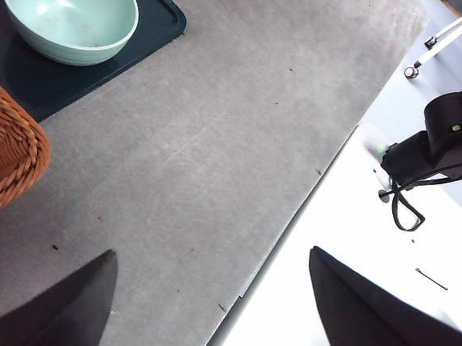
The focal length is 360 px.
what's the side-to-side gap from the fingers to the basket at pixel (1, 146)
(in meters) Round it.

0.17 m to the left, approximately.

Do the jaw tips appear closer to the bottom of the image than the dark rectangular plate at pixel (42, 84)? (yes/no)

Yes.

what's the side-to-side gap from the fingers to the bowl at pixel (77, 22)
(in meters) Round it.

0.15 m to the left, approximately.

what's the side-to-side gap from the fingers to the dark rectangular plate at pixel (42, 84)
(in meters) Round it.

0.17 m to the left, approximately.

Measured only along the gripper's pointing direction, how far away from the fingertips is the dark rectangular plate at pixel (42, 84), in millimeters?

Close to 254 mm.

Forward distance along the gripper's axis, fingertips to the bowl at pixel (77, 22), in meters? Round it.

I'd say 0.32 m.

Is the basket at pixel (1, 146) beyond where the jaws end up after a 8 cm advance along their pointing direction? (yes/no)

yes

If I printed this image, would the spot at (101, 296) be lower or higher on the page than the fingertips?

The spot at (101, 296) is lower in the image.

